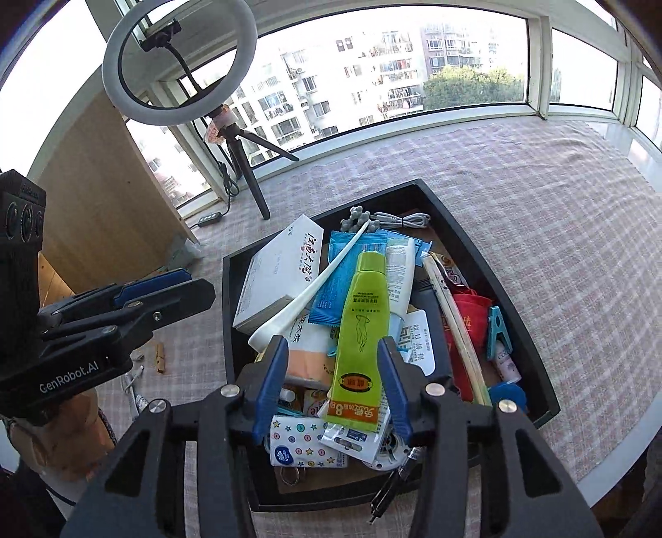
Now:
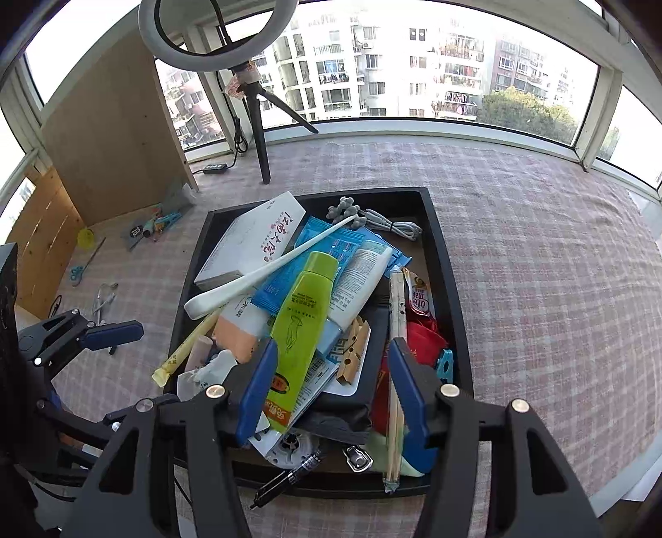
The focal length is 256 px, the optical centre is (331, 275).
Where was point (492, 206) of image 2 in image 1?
[478, 178]
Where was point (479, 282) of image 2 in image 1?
[493, 245]
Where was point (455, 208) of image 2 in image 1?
[449, 190]
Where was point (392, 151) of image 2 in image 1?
[373, 157]
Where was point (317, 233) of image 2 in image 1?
[345, 243]
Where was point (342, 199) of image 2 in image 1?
[352, 209]
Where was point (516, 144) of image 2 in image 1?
[477, 117]
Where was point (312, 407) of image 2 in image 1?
hidden
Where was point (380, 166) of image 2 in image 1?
[369, 174]
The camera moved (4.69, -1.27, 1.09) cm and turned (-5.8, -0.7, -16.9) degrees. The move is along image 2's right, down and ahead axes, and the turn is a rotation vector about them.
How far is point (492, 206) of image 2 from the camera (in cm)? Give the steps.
Match in image 1: (478, 178)
Lens distortion: too large to triangulate
Estimated depth ≈ 34.0 cm
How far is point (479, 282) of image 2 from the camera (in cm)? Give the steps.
Match in image 1: (493, 245)
Lens distortion: too large to triangulate
Estimated depth ≈ 28.4 cm
